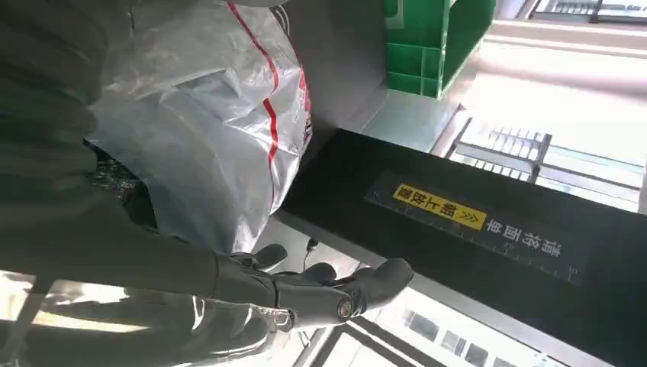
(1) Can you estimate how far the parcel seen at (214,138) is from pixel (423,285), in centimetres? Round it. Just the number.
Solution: 21
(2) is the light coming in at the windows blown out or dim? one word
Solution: Blown-out
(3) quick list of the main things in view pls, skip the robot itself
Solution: plastic bag, green crate, black panel with Chinese label, windows
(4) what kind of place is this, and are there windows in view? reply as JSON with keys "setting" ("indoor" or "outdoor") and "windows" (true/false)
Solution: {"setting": "indoor", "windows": true}
